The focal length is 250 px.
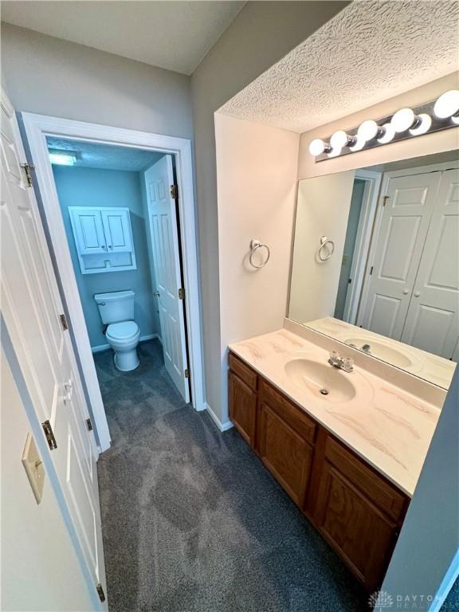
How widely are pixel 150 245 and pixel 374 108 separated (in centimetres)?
257

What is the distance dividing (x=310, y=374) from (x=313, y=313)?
46 cm

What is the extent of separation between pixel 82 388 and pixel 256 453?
1.31m

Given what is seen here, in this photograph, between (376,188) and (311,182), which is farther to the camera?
(311,182)

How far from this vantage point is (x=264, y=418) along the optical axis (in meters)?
1.57

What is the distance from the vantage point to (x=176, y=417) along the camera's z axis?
217 centimetres

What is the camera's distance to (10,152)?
3.31ft

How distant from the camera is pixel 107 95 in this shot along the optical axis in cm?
135

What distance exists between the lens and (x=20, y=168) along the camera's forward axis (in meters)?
1.17

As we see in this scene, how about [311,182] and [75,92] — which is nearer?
[75,92]

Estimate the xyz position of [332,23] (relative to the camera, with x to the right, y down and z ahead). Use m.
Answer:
(0.32, -0.88, 0.76)

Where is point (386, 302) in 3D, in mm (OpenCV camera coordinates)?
(898, -20, 1399)

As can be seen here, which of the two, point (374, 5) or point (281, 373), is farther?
point (281, 373)

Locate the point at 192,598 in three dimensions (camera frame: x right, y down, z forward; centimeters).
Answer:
(-17, 134, 112)

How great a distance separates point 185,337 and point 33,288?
1.30 meters

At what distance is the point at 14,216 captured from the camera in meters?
0.85

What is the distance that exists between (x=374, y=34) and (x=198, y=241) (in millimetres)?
1302

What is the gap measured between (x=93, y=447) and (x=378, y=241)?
7.57 ft

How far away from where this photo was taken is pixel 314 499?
1271mm

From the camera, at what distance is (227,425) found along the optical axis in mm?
2037

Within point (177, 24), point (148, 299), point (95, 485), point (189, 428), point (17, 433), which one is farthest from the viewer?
point (148, 299)

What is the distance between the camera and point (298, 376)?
1.62 meters

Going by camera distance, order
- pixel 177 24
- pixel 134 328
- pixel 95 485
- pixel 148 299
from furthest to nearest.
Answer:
pixel 148 299
pixel 134 328
pixel 95 485
pixel 177 24
